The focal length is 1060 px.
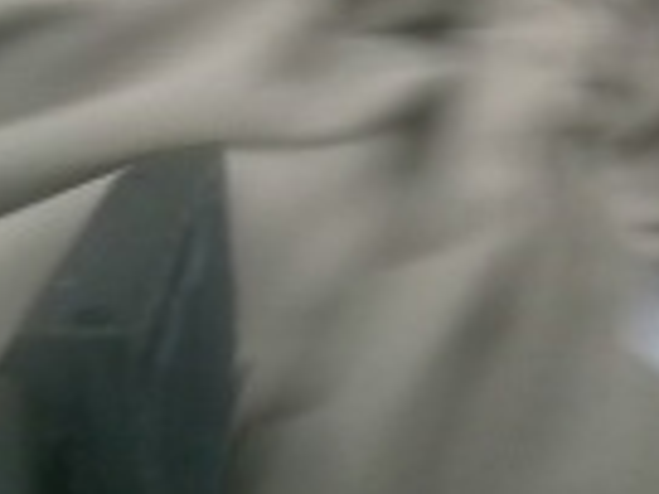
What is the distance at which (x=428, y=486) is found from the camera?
121 mm

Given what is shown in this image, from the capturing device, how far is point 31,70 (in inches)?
5.43

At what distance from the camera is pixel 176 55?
148 mm

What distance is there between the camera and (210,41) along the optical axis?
153 millimetres

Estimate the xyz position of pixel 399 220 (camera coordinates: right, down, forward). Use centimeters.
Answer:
(1.0, -0.4, 14.5)

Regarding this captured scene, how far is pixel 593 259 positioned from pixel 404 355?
3.8cm

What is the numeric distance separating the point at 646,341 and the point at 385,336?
0.138ft

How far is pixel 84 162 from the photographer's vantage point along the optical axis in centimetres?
12.9

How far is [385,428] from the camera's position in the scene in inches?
4.86

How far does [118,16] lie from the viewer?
0.145 metres

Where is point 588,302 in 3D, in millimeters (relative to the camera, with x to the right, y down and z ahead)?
(36, 8, 148)

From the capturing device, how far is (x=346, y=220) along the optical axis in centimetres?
14.3

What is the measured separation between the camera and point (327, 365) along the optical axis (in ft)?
0.429

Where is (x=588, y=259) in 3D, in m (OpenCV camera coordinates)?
(0.037, 0.002, 0.151)
